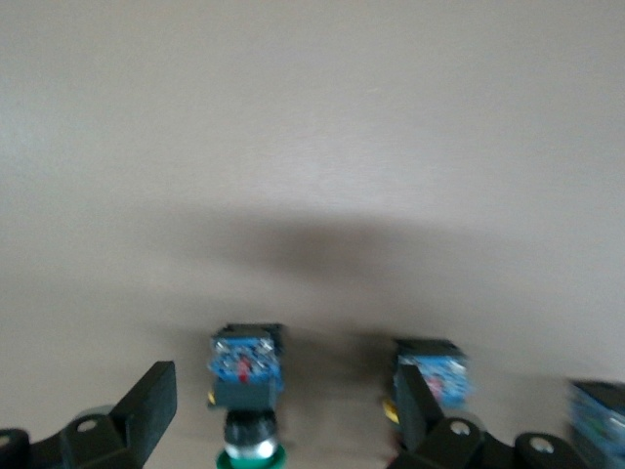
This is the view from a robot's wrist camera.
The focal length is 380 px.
Input: What's the z-distance of the green-capped button at <252, 451> from the camera, in centimeters?
Output: 20.1cm, roughly.
Input: What's the depth of the surface at <145, 30> in this frame, in centimeters?
Output: Its depth is about 21.7cm.
Input: how far the surface at <145, 30> from the green-capped button at <252, 451>
Report lengths in centimeters.
Output: approx 24.4cm
Input: Roughly how far is the surface at <86, 216> from the surface at <109, 85> in the actual scene, in centimeters?
Output: It comes to 7.9cm.
Input: How much is the distance from the surface at <351, 255> to the surface at <57, 231>, in centimeters?
Output: ~18.0cm
Input: Quick one: depth of the surface at <109, 85>, in centimeters?
Output: Maybe 22.1cm.
